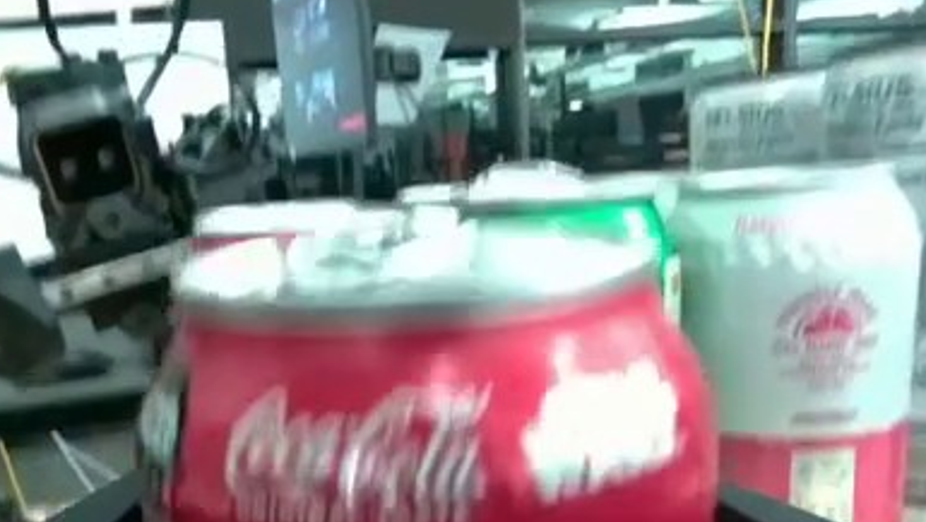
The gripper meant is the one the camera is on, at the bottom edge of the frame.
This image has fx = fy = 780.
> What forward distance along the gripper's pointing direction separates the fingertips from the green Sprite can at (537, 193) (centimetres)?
About 9.6 centimetres.
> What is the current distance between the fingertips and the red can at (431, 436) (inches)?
About 1.6 inches.
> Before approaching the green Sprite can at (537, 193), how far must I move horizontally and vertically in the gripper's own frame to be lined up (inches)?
Right: 1.2 inches / up: 1.1 inches.
